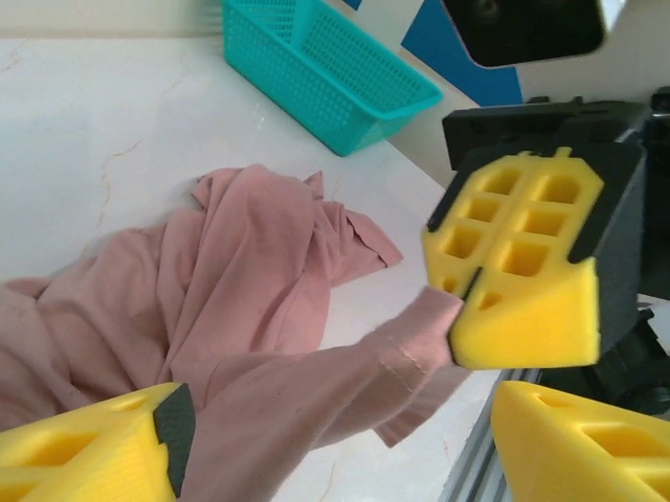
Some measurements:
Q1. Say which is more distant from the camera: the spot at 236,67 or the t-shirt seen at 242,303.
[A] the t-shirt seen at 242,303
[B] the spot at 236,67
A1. B

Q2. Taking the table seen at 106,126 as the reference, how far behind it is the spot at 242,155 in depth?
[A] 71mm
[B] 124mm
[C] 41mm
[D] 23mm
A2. A

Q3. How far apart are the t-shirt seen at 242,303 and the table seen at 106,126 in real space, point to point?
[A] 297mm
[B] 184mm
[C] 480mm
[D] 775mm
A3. A

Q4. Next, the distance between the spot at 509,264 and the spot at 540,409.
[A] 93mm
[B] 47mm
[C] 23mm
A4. B

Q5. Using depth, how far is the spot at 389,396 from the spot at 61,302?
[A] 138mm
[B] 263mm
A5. B

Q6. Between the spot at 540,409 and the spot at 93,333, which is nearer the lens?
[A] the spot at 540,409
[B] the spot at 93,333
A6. A

